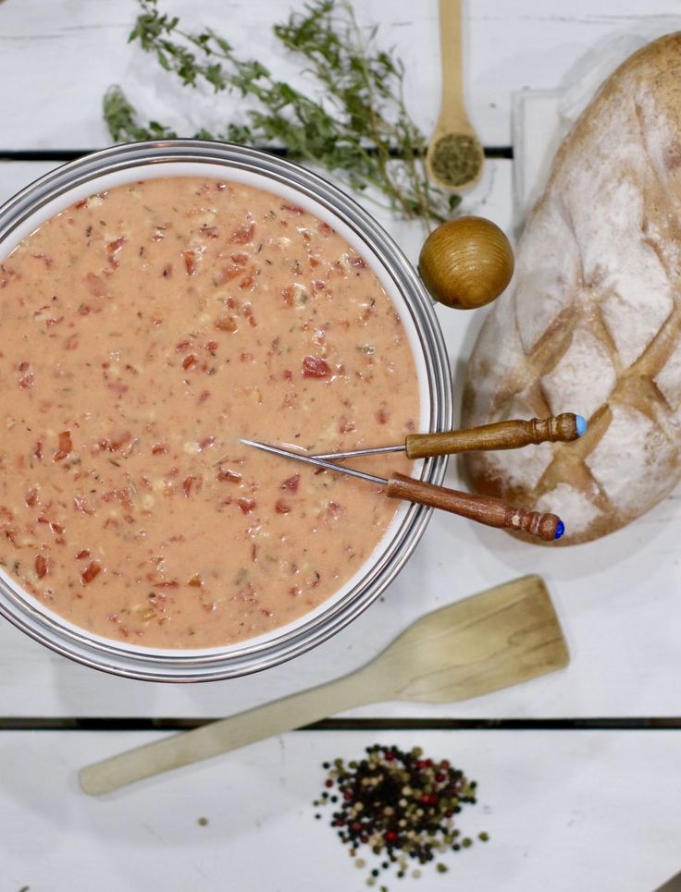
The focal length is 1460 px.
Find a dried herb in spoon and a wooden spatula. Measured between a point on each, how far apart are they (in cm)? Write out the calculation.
Dried herb in spoon: pixel (456, 159), depth ≈ 83.9 cm
Wooden spatula: pixel (397, 672), depth ≈ 85.6 cm
Offset across the image ≈ 30.0 cm
Depth offset = 85.6 − 83.9 = 1.7 cm
Straight-line distance = √(offset across the image² + depth offset²) = √(30.0² + 1.7²) = 30.0 cm
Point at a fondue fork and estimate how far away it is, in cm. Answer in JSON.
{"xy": [441, 497], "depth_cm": 72.4}
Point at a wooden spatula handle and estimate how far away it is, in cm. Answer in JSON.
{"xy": [226, 734], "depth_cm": 86.2}
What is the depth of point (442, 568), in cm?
86.1
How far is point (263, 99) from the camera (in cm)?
82.7
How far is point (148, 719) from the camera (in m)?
0.870
